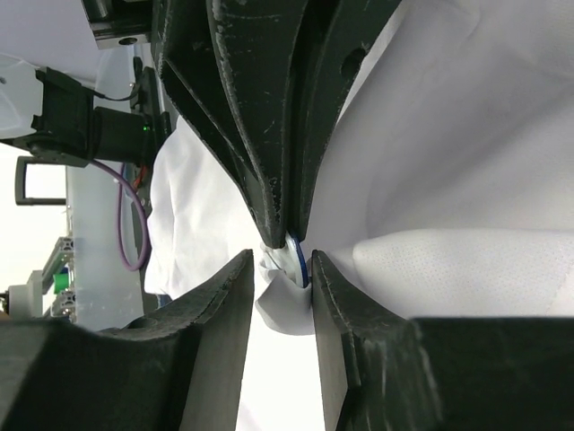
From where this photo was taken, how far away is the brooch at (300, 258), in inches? 5.4 inches.
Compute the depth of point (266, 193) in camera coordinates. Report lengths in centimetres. Maybe 12.0 centimetres.
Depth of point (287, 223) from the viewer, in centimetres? The camera is 13.6 centimetres from point (287, 223).
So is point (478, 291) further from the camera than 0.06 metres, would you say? yes
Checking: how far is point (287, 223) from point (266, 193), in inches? Close to 0.8 inches.
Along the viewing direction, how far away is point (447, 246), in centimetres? Depth: 13.7 centimetres.
